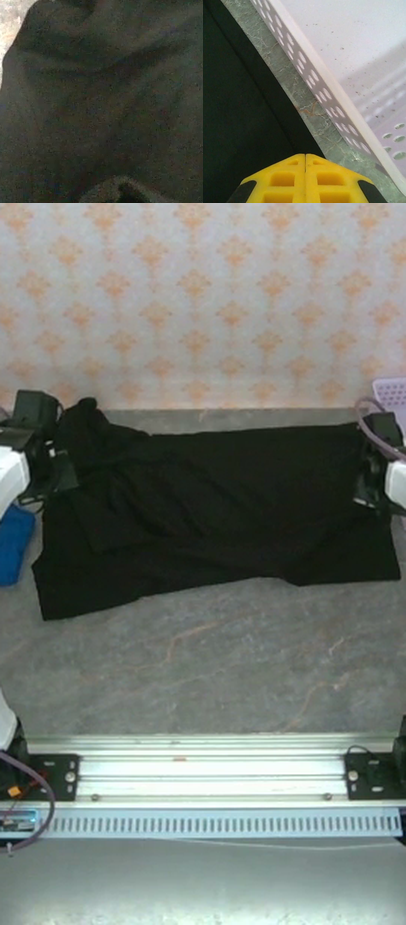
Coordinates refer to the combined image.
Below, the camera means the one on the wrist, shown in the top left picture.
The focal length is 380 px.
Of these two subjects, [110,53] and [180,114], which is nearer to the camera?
[110,53]

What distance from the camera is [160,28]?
185 millimetres

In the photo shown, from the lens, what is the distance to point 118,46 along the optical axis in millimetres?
179

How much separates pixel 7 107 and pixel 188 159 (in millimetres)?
104

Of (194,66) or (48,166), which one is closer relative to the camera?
(48,166)

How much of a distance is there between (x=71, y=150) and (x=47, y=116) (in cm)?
2.2

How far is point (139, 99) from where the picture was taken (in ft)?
0.69

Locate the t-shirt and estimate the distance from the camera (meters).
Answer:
[197,63], 0.218 meters

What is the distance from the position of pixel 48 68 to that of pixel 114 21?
0.145ft

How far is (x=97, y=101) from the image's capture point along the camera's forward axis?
0.674ft

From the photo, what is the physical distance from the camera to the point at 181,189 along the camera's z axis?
0.21 m

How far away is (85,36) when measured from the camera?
0.17m

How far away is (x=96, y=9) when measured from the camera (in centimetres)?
17.3

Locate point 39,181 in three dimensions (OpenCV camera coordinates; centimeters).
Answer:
(-3.2, 4.1, 19.5)

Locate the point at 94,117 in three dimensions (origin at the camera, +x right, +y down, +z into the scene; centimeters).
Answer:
(-0.4, 0.9, 20.6)

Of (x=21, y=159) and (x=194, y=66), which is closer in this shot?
(x=21, y=159)

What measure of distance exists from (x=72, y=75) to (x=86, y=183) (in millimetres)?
58

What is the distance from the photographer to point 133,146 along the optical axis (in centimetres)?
21.0
